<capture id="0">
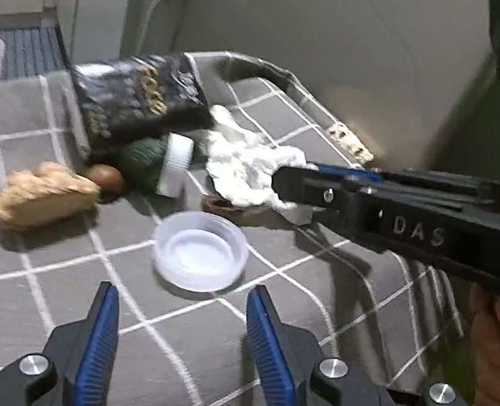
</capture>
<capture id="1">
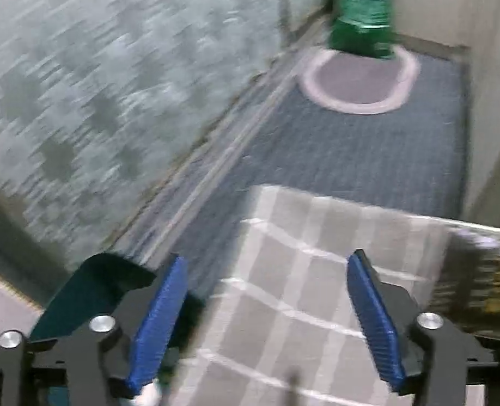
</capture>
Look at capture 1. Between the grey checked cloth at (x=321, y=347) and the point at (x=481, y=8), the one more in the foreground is the grey checked cloth at (x=321, y=347).
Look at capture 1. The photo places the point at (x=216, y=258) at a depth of 730 millimetres.
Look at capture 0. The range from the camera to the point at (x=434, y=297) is 209 millimetres.
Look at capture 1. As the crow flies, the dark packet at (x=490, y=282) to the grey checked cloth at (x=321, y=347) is 101 millimetres.
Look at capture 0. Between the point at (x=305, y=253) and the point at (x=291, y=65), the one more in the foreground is the point at (x=305, y=253).
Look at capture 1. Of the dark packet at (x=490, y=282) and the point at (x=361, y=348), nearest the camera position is the dark packet at (x=490, y=282).
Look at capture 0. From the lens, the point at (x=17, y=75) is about 925 millimetres away.
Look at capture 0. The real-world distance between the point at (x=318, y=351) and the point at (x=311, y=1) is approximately 296 millimetres.
